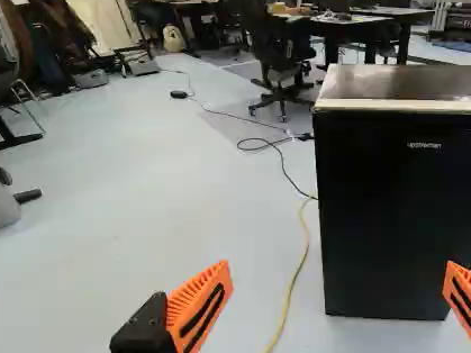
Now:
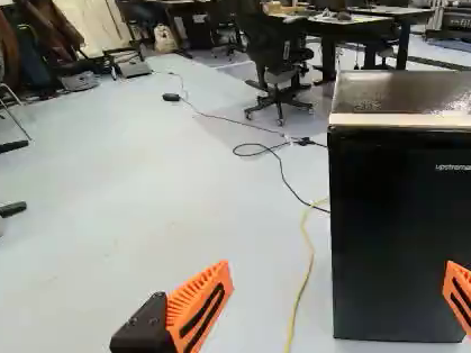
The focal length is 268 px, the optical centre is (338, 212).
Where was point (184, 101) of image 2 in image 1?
[191, 98]
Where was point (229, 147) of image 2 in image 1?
[233, 142]
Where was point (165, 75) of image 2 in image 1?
[174, 74]
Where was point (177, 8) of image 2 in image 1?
[185, 9]
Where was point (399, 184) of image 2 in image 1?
[376, 162]
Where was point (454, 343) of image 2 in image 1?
[439, 321]
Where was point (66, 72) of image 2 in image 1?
[79, 70]
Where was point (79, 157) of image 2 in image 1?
[90, 150]
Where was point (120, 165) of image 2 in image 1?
[129, 158]
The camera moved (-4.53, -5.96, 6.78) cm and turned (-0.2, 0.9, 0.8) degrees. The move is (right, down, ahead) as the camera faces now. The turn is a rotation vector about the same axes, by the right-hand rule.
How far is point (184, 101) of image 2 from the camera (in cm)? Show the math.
Same point in image 1: (191, 98)
Lens distortion: small
With the camera's turn undone = (191, 98) rotated by (0.2, -0.9, -0.8) degrees = (184, 98)
Parallax in y = 98 - 101 = -3 px, too small to triangulate
Depth: about 289.4 cm
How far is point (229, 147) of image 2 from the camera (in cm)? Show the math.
Same point in image 1: (233, 142)
Lens distortion: small
With the camera's turn undone = (233, 142) rotated by (0.2, -0.9, -0.8) degrees = (227, 142)
Parallax in y = 142 - 147 = -5 px, too small to triangulate
Depth: about 206.8 cm
